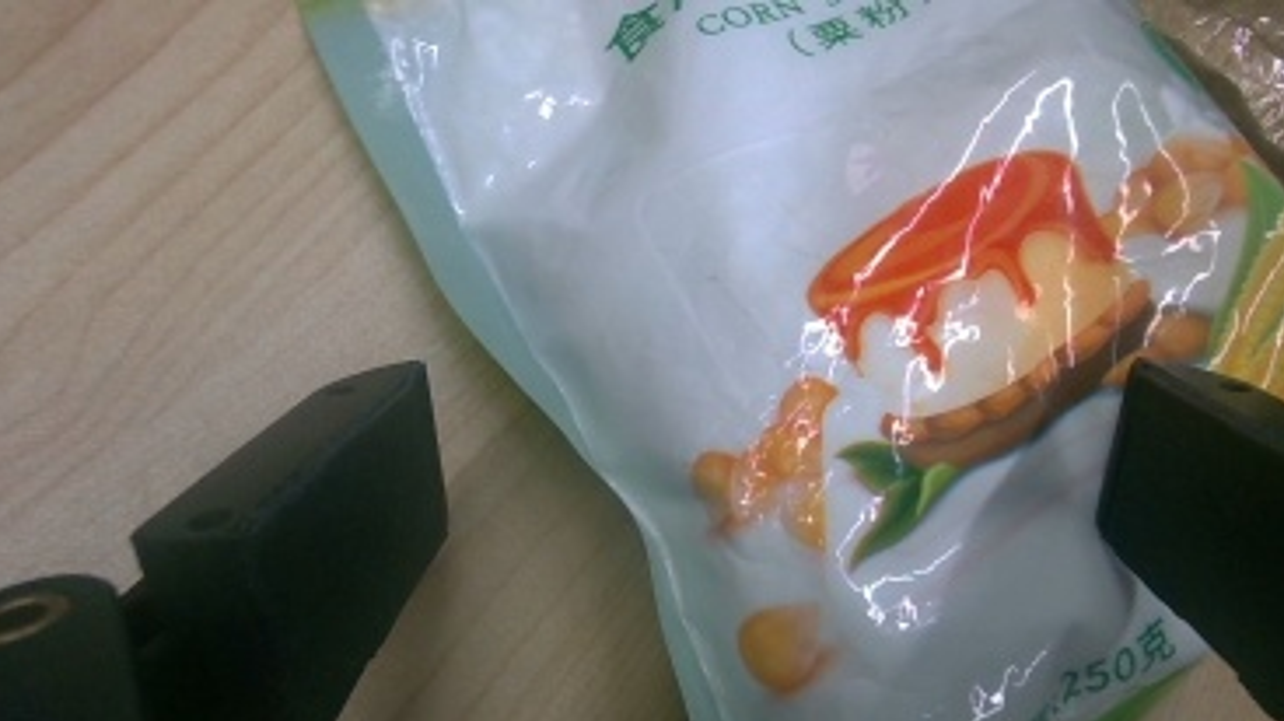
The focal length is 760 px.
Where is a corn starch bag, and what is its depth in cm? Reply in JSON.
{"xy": [820, 232], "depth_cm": 8.8}
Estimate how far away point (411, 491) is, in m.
0.082
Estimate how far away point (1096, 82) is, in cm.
9.8
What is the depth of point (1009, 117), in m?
0.094
